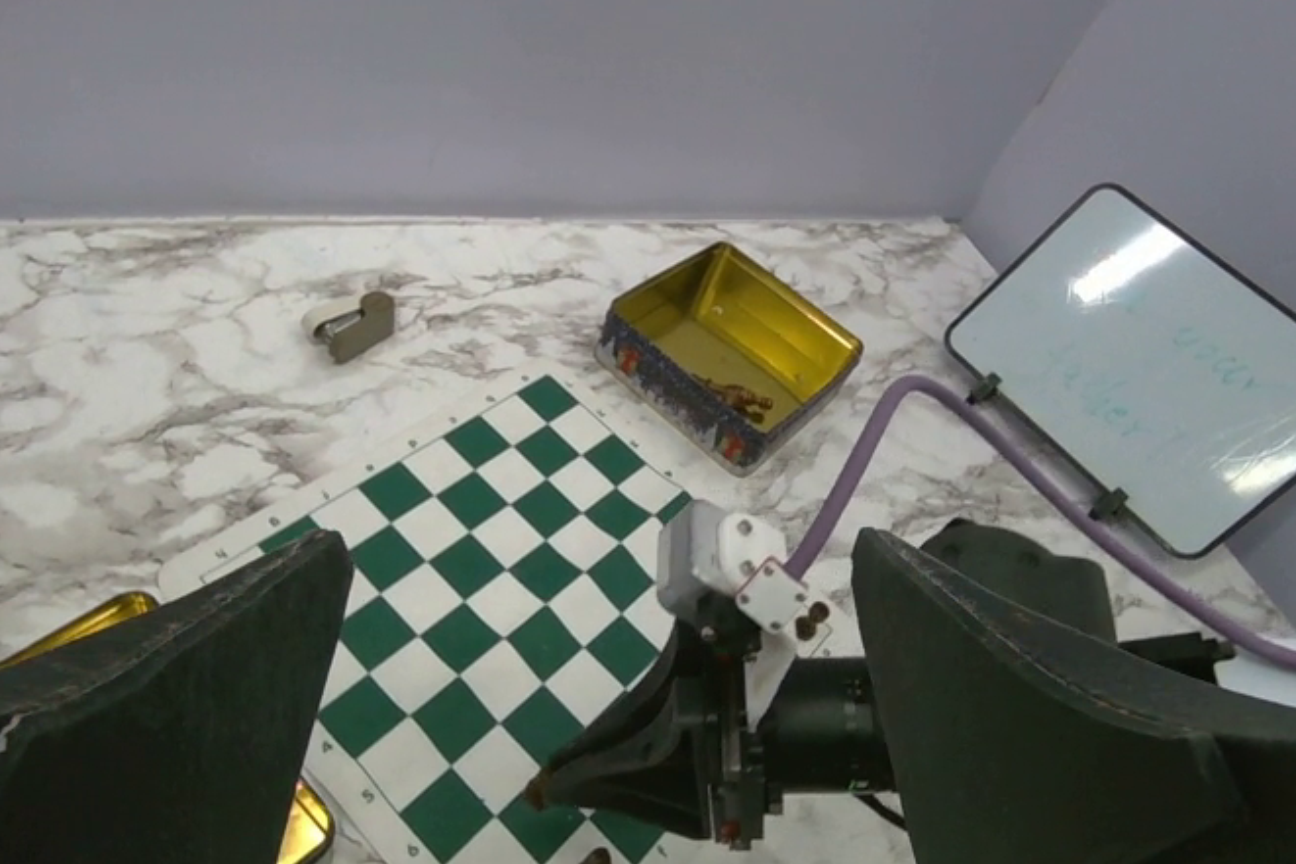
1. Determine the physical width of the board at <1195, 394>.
Roughly 208 millimeters.
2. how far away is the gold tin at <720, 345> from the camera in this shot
Roughly 774 millimeters.
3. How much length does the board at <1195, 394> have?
Roughly 296 millimeters.
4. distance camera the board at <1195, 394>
Roughly 735 millimeters.
